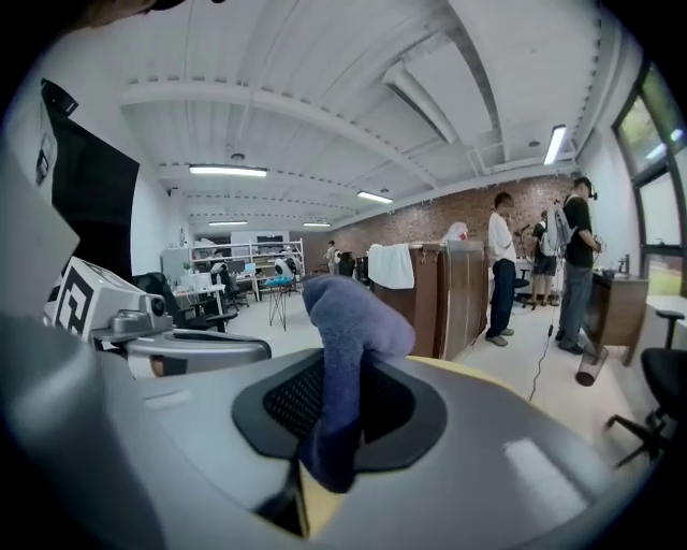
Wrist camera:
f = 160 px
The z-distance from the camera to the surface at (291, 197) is 4.045 m.
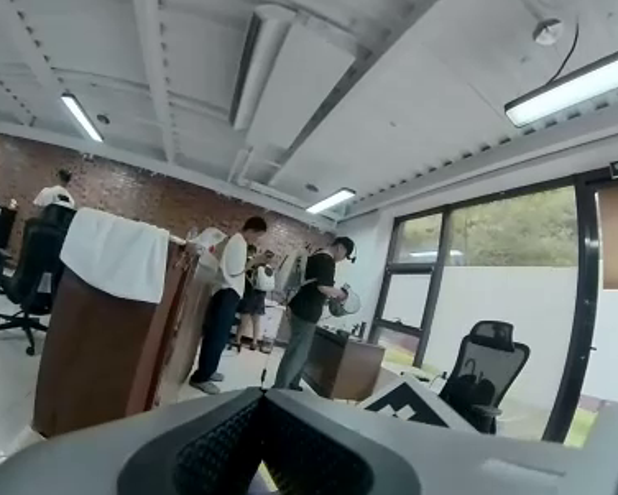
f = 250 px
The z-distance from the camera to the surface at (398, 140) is 2.674 m.
